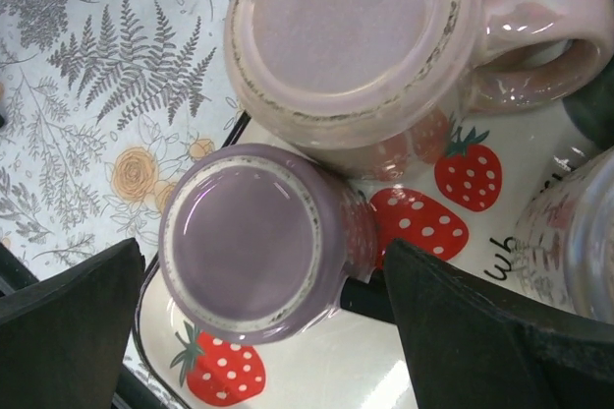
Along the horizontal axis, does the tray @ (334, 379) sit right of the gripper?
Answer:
Yes
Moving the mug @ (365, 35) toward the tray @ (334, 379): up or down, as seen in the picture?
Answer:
Down
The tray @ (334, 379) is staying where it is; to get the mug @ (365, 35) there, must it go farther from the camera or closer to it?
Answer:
Farther
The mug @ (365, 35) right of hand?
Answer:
Yes
